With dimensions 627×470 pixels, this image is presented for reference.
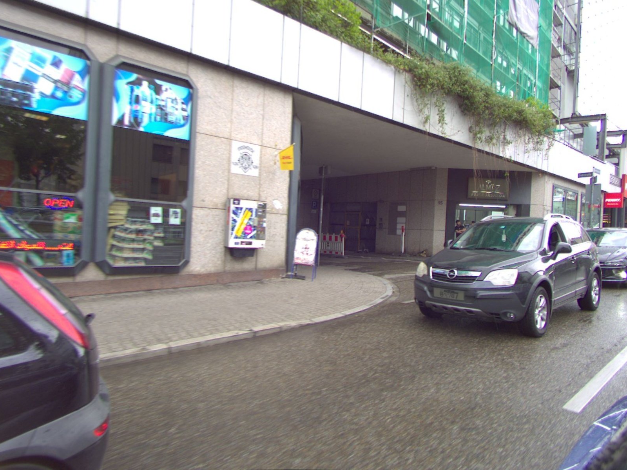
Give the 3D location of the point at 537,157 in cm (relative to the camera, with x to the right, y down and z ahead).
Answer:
(988, -333, 1776)

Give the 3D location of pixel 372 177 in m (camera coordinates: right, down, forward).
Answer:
(3.31, -3.12, 22.01)

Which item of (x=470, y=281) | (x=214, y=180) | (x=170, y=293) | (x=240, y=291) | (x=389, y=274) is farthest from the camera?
(x=389, y=274)

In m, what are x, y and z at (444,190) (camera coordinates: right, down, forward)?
(6.35, -2.07, 19.28)

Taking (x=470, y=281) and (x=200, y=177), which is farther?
(x=200, y=177)

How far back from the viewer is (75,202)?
650cm

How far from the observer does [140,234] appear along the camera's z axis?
720cm

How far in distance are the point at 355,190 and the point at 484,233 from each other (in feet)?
50.2

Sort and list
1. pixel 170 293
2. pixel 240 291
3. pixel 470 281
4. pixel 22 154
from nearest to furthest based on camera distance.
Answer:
pixel 470 281 < pixel 170 293 < pixel 240 291 < pixel 22 154

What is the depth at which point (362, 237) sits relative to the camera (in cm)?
2271

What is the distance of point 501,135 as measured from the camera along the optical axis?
15589 millimetres

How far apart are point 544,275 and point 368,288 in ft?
13.7

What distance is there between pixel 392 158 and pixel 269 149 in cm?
1014

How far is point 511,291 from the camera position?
5296 millimetres

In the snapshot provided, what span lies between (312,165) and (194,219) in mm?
13437

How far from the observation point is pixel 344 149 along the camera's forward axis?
16.7 meters

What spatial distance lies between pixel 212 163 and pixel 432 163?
13.4 metres

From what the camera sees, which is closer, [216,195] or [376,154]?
[216,195]

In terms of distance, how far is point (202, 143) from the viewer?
8070 millimetres

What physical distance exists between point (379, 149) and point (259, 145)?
856cm

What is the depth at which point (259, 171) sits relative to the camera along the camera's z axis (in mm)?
8971

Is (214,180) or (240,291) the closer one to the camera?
(240,291)

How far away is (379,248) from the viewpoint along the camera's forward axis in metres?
21.6
